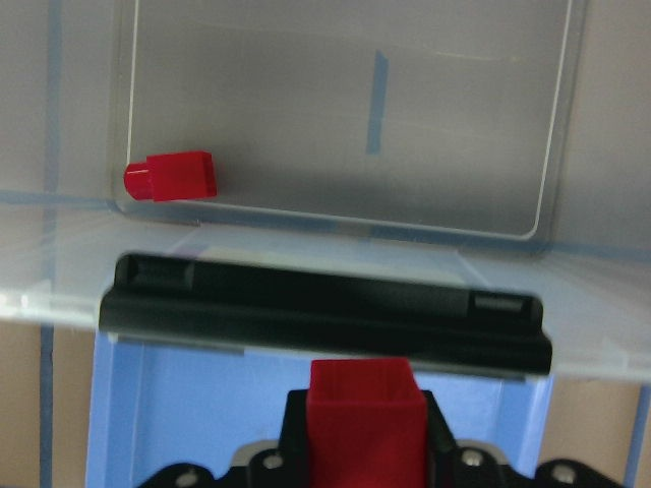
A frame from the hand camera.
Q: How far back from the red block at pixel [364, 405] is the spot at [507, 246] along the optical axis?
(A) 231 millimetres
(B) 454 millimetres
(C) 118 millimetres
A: (A) 231 millimetres
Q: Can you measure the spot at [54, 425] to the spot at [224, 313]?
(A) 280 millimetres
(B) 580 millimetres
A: (A) 280 millimetres
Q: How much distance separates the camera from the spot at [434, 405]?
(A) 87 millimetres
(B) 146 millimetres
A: (B) 146 millimetres
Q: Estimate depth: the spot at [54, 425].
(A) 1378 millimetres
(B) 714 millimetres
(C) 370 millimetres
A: (C) 370 millimetres
